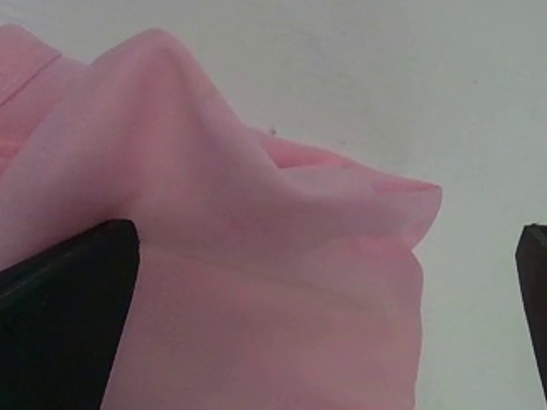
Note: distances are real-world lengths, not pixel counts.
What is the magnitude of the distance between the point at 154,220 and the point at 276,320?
0.225ft

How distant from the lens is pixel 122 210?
19.1 centimetres

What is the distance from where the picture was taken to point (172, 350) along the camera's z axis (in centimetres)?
22.1

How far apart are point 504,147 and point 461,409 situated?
11.2 centimetres

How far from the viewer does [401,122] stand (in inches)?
9.46

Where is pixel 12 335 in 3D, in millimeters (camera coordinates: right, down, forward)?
(-38, 19, 103)

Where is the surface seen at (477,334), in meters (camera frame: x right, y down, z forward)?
(0.087, 0.055, 0.271)

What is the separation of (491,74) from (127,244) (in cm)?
17.6

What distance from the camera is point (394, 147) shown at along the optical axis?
24.0 cm

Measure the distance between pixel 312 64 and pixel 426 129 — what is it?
2.20 inches

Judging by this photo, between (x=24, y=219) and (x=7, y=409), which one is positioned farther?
(x=24, y=219)

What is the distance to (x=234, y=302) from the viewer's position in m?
0.234

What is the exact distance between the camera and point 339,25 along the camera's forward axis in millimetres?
224

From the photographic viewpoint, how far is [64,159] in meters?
0.176

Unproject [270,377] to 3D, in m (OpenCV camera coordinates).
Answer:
(0.000, 0.063, 0.247)

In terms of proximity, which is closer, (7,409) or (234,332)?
(7,409)

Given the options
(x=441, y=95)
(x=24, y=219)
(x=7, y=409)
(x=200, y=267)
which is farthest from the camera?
(x=441, y=95)

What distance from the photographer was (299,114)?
0.722 ft

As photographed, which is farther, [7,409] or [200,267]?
[200,267]

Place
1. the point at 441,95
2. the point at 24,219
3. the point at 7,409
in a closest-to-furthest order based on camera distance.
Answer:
the point at 7,409
the point at 24,219
the point at 441,95

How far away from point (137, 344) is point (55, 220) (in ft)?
0.184

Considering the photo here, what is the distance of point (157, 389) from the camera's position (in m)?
0.220
